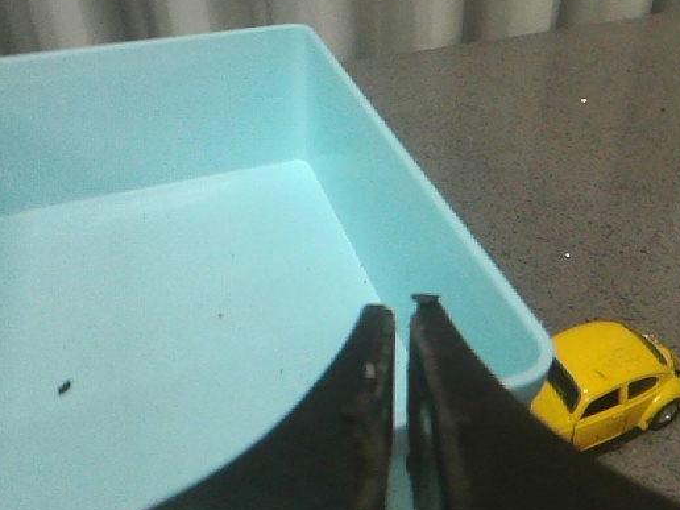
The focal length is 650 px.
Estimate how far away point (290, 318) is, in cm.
34.4
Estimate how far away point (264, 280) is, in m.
0.37
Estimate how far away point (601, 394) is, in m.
0.27
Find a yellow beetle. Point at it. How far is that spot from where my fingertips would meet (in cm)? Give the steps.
Where the fingertips would meet: at (398, 381), depth ≈ 11.6 cm
Yellow beetle: at (614, 381), depth ≈ 27.5 cm
Forward = object depth - fingertip depth = 27.5 - 11.6 = 15.9 cm
Right of the fingertips ≈ 9.0 cm
Down from the fingertips ≈ 4.5 cm
Straight-line distance = √(forward² + right² + down²) = √(15.9² + 9.0² + 4.5²) = 18.8 cm
